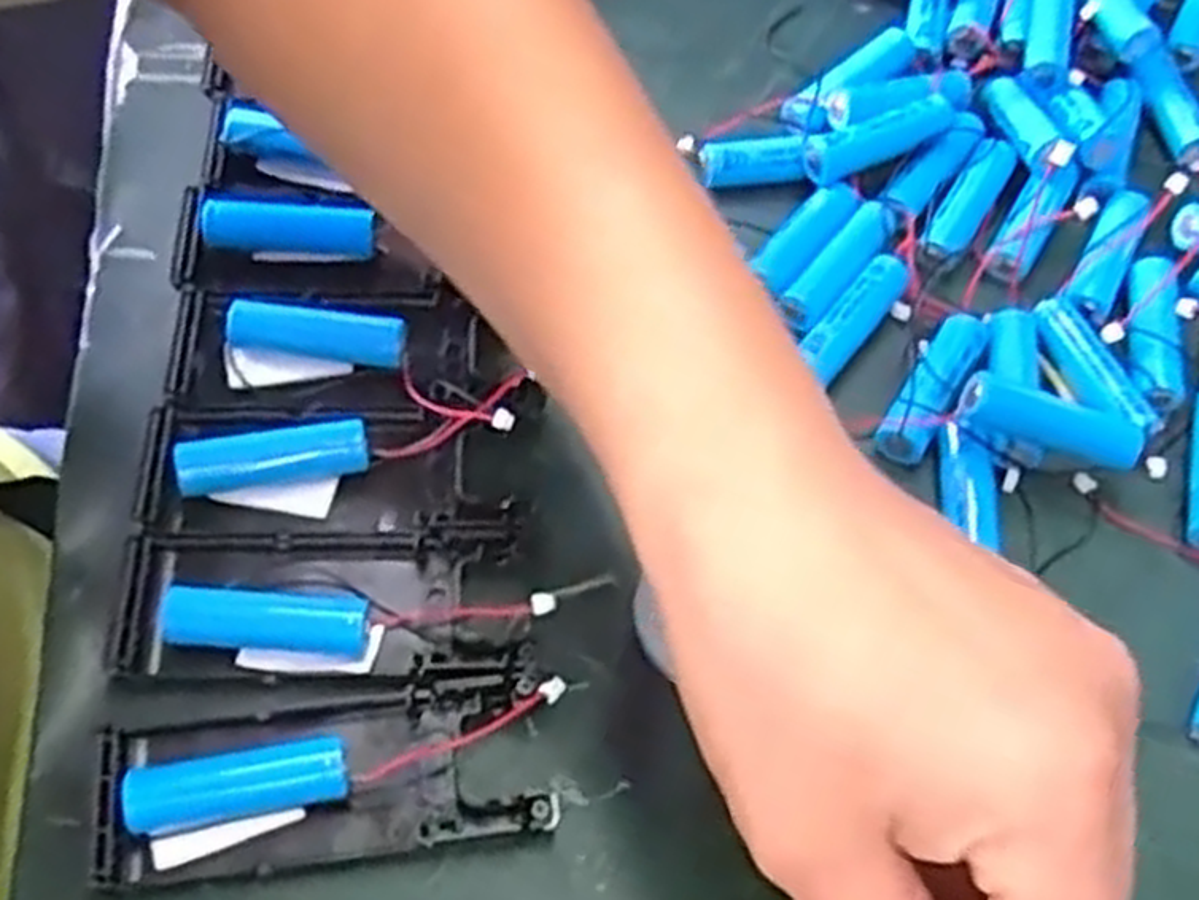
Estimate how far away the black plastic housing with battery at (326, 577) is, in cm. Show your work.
Endpoints: (118, 612), (533, 618)
Physical size ≈ 10.5 cm
Size in pixels = √((533 − 118)² + (618 − 612)²) = 415 px
Focal length ≈ 1210 px
Distance = focal length × physical size / size in pixels = 1210 × 10.5 / 415 = 30.6 cm
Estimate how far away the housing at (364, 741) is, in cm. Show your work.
Endpoints: (94, 859), (561, 803)
Physical size ≈ 11.0 cm
Size in pixels = √((561 − 94)² + (859 − 803)²) = 470 px
Distance = focal length × physical size / size in pixels = 1210 × 11.0 / 470 = 28.3 cm
